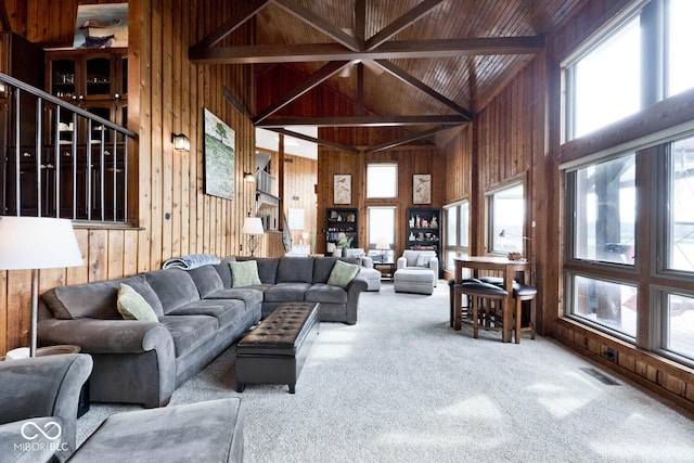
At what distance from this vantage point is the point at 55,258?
1668 millimetres

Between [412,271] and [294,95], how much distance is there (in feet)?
13.9

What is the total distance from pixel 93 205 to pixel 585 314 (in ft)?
18.7

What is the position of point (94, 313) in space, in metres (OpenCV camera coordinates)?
(-1.94, 0.64, 2.40)

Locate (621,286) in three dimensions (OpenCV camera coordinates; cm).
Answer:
(255, 51, 288)

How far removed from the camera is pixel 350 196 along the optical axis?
30.0ft

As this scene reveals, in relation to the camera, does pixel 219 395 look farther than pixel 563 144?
No

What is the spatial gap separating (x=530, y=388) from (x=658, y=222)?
5.41 ft

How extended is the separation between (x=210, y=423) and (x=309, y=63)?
26.8 ft

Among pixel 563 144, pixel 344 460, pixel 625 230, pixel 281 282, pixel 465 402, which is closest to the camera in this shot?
pixel 344 460

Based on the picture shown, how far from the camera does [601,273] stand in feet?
9.91

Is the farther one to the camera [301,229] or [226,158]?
[301,229]

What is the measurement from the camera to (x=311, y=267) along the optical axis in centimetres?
495

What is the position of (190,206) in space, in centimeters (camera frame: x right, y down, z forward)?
(-221, -35, 439)

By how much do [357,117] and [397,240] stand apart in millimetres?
3836

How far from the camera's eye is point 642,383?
2.50m

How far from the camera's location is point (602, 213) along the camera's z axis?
125 inches

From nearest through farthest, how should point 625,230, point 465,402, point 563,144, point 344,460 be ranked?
point 344,460, point 465,402, point 625,230, point 563,144

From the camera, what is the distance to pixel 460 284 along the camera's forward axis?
155 inches

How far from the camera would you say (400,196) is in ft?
29.5

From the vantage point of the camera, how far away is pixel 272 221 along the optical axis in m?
9.63

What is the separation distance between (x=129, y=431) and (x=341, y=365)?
1.84m
